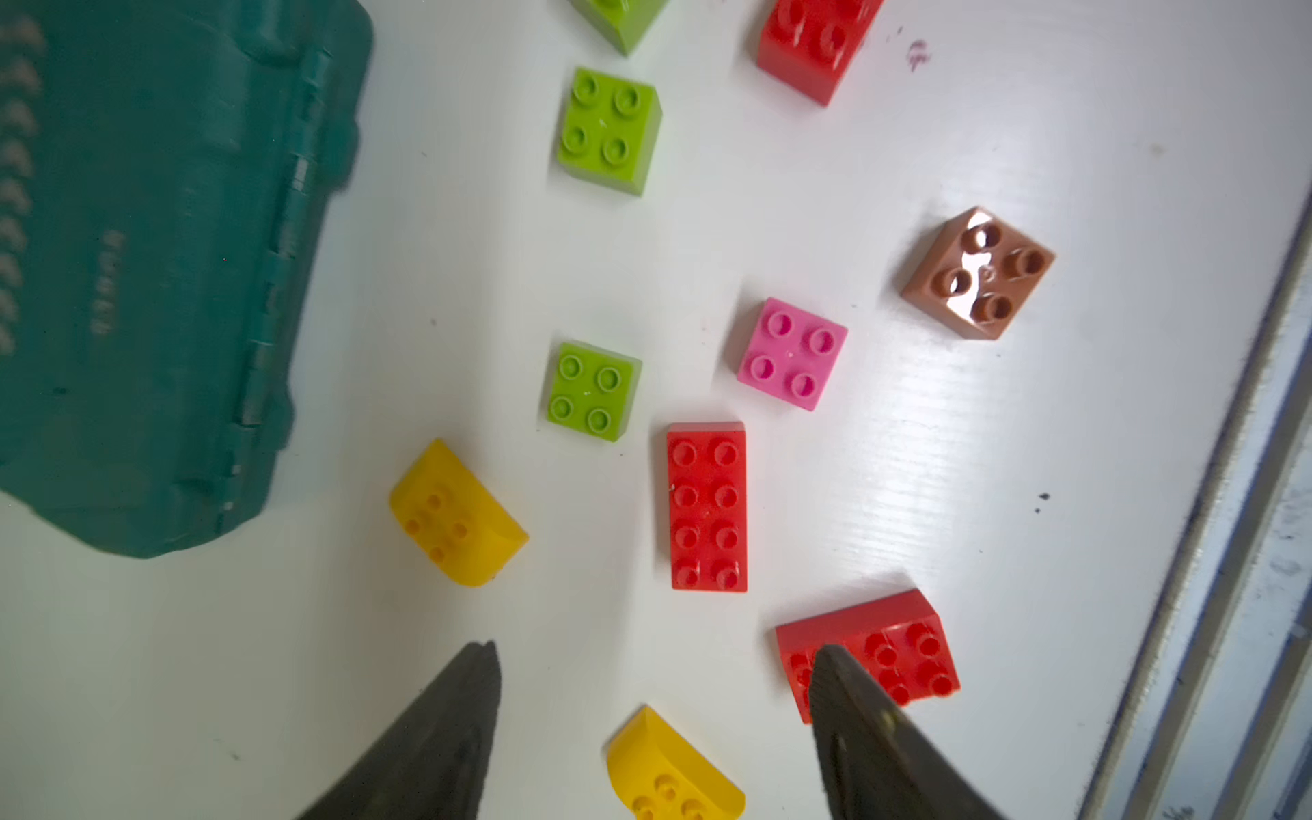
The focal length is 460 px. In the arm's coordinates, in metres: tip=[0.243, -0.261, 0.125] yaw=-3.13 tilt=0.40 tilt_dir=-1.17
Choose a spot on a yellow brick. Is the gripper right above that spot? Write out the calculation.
Yellow brick: at (676, 771)
Spot straight below the gripper: (692, 516)
Error right in the image ≈ -0.007 m
Error up in the image ≈ -0.112 m
Image right, in the arm's axes = (cos(yaw), sin(yaw)) = (cos(-3.13), sin(-3.13)) = (-1.000, -0.012)
Image up, in the arm's axes = (-sin(yaw), cos(yaw)) = (0.012, -1.000)
Move = error right * image right + error up * image up = -0.007 * (-1.000, -0.012) + (-0.112) * (0.012, -1.000) = (0.006, 0.112) m
New position = tip + move = (0.243, -0.261) + (0.006, 0.112) = (0.249, -0.149) m
Length of the move = sqrt(0.006^2 + 0.112^2) = 0.112 m
Lined up (within 0.02 m)? 0.112 >= 0.02, so no
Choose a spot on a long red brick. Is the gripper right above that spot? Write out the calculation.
Long red brick: at (894, 650)
Spot straight below the gripper: (692, 516)
Error right in the image ≈ 0.078 m
Error up in the image ≈ -0.046 m
Image right, in the arm's axes = (cos(yaw), sin(yaw)) = (cos(-3.13), sin(-3.13)) = (-1.000, -0.012)
Image up, in the arm's axes = (-sin(yaw), cos(yaw)) = (0.012, -1.000)
Move = error right * image right + error up * image up = 0.078 * (-1.000, -0.012) + (-0.046) * (0.012, -1.000) = (-0.079, 0.045) m
New position = tip + move = (0.243, -0.261) + (-0.079, 0.045) = (0.164, -0.216) m
Length of the move = sqrt((-0.079)^2 + 0.045^2) = 0.091 m
Lined up (within 0.02 m)? 0.091 >= 0.02, so no
